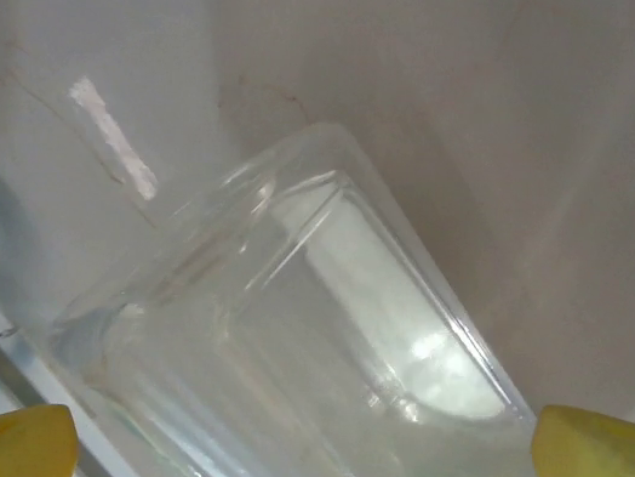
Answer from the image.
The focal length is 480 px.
- What's the depth of point (608,62) in this frame?
- 11.7 cm.
- When you look at this picture and think about how far things are from the camera, which would you say is nearer, point (33,132) or point (417,435)?
- Point (33,132).
- What depth does the camera see point (173,43) at?
- 11.5 cm.
- Depth estimate for point (126,166), please.
- 12.3 cm.
- Estimate the distance between the camera and point (564,164).
- 12.4 cm.
- How far away from the viewer does point (538,353) sit?
- 14.0 cm.
